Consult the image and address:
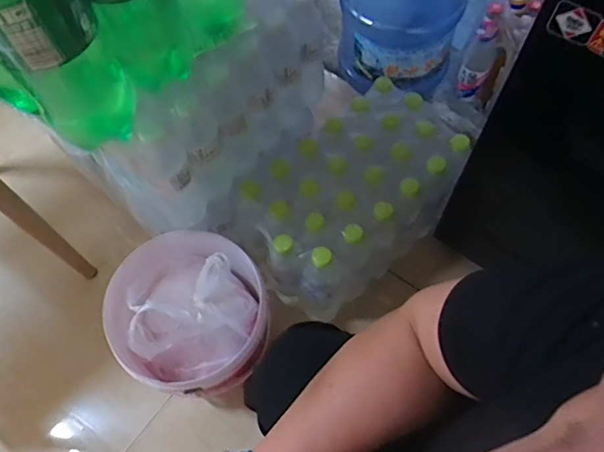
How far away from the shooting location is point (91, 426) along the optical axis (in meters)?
0.908

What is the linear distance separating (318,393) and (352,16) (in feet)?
2.785

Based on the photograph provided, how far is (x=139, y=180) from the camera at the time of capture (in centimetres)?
73.9

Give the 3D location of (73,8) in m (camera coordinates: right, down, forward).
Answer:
(-0.206, -0.196, 0.457)

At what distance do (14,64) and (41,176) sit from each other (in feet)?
2.650

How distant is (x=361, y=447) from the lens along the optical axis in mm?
405

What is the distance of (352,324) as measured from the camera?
950mm

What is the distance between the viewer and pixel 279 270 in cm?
82.0

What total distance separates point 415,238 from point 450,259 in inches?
3.08

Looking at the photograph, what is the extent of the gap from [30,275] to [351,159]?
0.695m

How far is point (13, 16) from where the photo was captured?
42.2 cm

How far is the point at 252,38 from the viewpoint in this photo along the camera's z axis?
0.688 metres

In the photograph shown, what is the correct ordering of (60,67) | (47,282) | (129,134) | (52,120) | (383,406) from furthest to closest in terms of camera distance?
(47,282)
(129,134)
(52,120)
(60,67)
(383,406)

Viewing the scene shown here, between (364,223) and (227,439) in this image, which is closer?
(364,223)

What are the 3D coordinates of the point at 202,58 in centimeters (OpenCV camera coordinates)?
(-12.9, -21.7, 65.7)

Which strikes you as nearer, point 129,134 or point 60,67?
point 60,67

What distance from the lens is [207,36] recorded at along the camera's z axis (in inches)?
25.33

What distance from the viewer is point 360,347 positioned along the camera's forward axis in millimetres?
429

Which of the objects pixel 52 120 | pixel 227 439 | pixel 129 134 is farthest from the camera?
pixel 227 439

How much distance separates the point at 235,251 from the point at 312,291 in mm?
140

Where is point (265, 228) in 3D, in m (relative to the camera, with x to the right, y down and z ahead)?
(-0.059, 0.005, 0.815)

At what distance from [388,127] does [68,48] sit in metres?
0.540

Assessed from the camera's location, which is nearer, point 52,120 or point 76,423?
point 52,120
